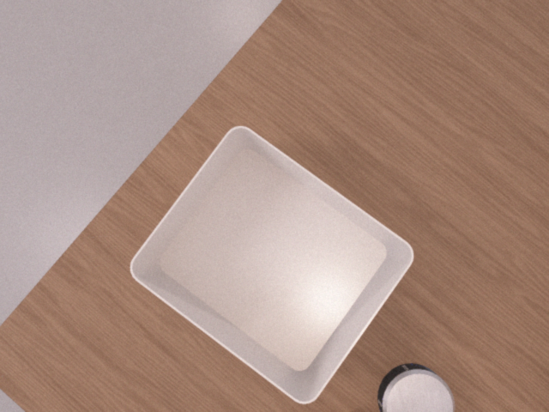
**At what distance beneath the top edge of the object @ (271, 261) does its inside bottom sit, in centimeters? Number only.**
10.5

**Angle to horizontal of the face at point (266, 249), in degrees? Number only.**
0

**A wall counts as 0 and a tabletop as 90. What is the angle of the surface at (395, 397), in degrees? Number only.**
90

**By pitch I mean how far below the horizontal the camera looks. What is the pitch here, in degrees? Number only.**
85

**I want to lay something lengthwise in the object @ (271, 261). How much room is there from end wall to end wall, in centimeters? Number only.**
23.2

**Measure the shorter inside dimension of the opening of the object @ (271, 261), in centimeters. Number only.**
19.4

